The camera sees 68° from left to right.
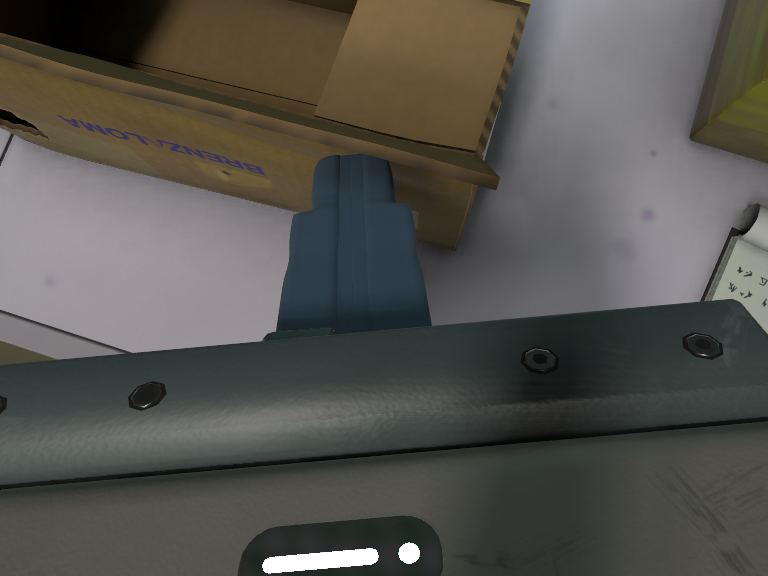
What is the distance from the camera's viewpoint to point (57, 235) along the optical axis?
0.307 meters

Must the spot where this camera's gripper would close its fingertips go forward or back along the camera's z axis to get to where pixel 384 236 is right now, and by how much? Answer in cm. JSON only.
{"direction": "back", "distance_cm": 4.1}

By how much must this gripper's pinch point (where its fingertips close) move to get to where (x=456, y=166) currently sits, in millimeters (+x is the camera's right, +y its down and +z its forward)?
(25, 0, -27)

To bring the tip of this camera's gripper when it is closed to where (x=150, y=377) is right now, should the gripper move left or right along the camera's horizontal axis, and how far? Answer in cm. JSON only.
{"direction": "left", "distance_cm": 2.3}

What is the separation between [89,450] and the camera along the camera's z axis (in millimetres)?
67

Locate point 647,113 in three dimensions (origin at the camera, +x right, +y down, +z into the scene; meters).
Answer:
(0.145, -0.096, 0.313)

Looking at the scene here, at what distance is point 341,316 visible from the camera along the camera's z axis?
10.2 centimetres

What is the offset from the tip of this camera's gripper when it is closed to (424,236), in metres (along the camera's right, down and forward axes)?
(0.029, 0.003, 0.126)

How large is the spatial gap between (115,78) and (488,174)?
0.094 metres

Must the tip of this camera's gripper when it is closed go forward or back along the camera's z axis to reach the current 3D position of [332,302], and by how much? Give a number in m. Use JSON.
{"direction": "back", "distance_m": 0.057}

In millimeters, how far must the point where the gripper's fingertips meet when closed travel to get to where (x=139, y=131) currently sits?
133

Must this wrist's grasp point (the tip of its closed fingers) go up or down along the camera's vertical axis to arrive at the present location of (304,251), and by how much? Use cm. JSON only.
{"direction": "down", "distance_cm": 2.1}

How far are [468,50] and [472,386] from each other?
0.521 feet

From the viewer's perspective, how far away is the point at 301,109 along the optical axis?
313mm

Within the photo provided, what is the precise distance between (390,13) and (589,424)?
0.177 meters

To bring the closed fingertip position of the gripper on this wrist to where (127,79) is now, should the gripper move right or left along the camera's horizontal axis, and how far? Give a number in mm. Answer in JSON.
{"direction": "left", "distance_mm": 58}

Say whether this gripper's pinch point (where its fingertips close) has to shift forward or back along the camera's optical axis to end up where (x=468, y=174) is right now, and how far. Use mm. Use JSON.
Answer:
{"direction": "back", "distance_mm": 27}

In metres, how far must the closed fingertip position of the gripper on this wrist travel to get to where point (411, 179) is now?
0.059

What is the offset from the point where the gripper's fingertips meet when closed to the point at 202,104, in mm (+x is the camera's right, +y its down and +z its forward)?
(-36, -16, -23)

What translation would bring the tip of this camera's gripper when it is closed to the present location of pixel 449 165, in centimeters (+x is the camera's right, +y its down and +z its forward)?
(2.4, 0.0, -2.7)
